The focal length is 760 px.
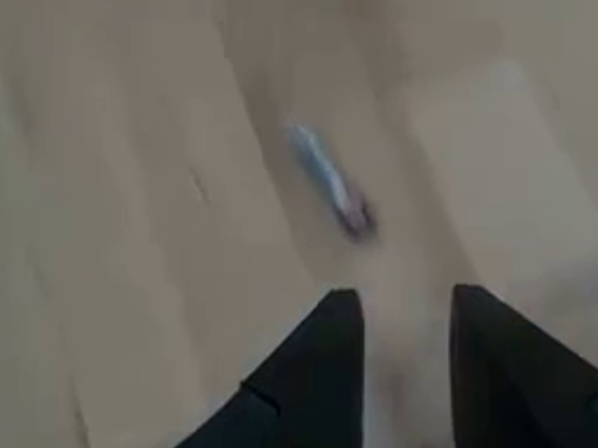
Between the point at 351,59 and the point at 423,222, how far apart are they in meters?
0.065

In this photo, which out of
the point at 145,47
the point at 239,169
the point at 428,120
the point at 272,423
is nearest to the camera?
the point at 272,423

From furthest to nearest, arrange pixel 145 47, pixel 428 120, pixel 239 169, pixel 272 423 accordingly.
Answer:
pixel 145 47 > pixel 239 169 > pixel 428 120 > pixel 272 423

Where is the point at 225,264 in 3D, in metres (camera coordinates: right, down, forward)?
(-0.025, 0.014, 0.264)

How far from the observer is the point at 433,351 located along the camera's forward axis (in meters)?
0.234

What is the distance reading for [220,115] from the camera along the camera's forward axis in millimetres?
278

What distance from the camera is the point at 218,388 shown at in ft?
0.838

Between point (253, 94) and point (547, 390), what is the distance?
21.6 centimetres

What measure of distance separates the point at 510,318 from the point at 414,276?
0.149m

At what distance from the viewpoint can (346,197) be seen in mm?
250

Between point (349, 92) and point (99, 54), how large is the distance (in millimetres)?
108

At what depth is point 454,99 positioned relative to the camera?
0.816 ft

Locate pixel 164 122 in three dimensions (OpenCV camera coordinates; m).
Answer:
(-0.050, -0.038, 0.286)

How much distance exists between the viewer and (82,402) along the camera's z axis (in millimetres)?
272

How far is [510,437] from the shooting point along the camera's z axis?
0.251ft

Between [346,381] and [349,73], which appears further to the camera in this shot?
[349,73]

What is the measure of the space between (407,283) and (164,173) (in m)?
0.100

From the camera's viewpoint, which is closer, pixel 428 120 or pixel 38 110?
pixel 428 120

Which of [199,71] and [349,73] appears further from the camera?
[199,71]

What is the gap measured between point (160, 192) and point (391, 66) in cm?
9.5

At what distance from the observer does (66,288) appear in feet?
0.934

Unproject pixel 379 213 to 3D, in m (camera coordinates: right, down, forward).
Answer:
(0.026, -0.004, 0.249)

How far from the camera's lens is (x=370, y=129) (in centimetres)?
25.7
